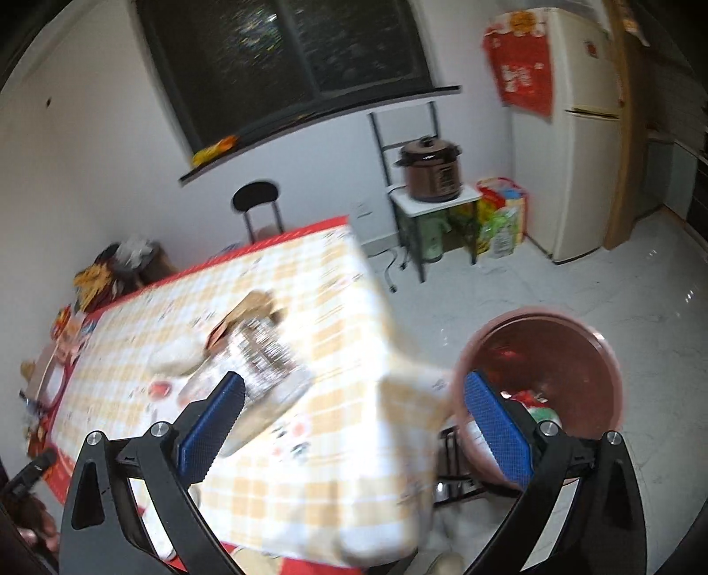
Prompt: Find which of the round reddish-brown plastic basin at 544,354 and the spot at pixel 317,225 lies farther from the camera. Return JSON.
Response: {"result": "spot at pixel 317,225"}

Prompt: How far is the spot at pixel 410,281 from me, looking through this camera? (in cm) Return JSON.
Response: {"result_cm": 146.1}

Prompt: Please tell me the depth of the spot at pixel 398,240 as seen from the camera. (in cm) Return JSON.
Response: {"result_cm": 166.6}

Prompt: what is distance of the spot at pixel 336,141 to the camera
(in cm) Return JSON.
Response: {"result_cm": 122.9}

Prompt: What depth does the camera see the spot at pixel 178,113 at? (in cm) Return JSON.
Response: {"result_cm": 99.5}

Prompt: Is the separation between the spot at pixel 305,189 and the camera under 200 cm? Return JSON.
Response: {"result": true}

